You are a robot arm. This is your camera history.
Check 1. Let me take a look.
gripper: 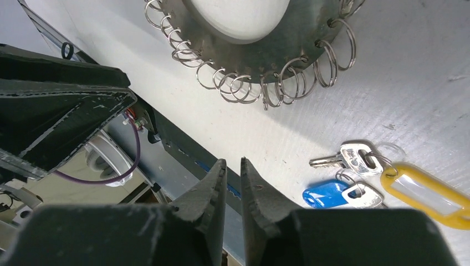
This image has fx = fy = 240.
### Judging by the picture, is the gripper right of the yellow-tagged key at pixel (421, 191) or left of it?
Left

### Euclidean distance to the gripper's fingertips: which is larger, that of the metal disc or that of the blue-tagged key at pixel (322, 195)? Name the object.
The blue-tagged key

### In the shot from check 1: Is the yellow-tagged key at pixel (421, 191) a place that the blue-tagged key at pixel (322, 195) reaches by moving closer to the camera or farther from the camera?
Closer

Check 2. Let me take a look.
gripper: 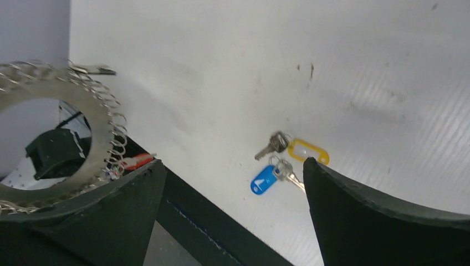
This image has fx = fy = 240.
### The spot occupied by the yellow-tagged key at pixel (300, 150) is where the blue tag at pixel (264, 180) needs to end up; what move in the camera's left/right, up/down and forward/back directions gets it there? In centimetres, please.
3.8 cm to the right, then 4.0 cm up, then 2.9 cm back

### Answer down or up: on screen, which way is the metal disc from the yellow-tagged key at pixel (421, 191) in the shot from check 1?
Up

